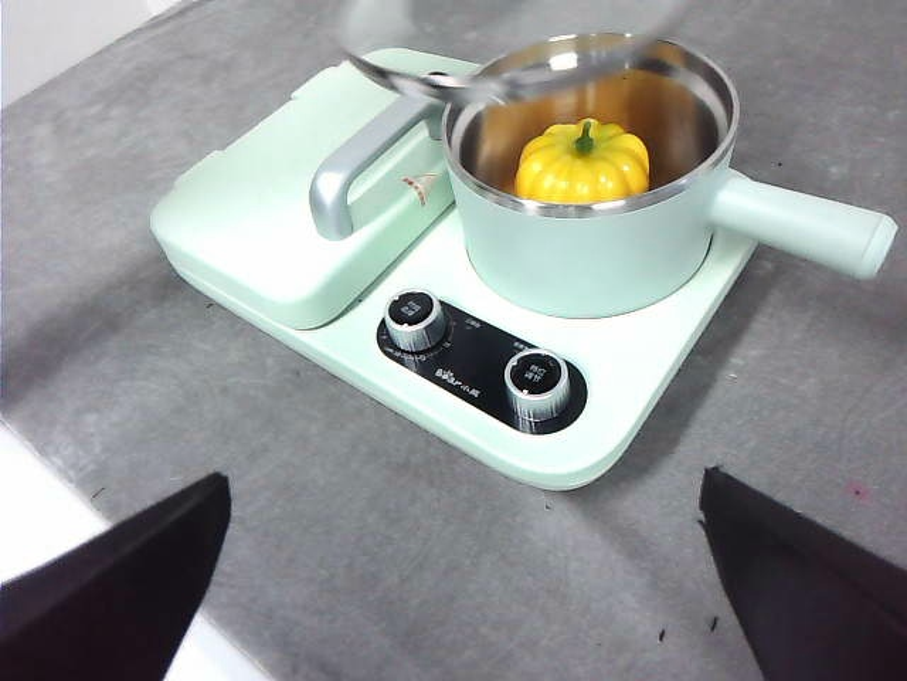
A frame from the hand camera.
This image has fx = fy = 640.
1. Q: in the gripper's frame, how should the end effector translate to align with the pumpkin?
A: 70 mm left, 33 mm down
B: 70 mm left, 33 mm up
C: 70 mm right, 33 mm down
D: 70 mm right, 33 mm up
D
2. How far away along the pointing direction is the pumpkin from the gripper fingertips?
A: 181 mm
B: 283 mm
B
